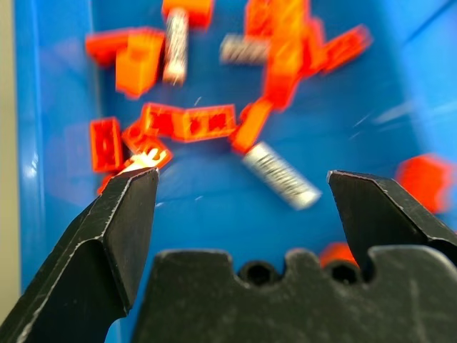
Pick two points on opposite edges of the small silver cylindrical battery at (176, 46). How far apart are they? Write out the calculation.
Real span: about 1.4 cm
Edges: (165, 45), (187, 47)
Span in the image = sqrt((187 - 165)^2 + (47 - 45)^2) = 22 px
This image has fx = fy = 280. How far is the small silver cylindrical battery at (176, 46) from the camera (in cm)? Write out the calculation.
Distance from the camera = focal length * real span / span in the image = 280 * 1.4 / 22 = 17.8 cm
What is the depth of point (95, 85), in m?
0.181
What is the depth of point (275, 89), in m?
0.162
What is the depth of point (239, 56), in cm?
18.1
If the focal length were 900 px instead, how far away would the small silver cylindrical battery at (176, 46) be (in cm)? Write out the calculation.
Distance from the camera = focal length * real span / span in the image = 900 * 1.4 / 22 = 57.3 cm
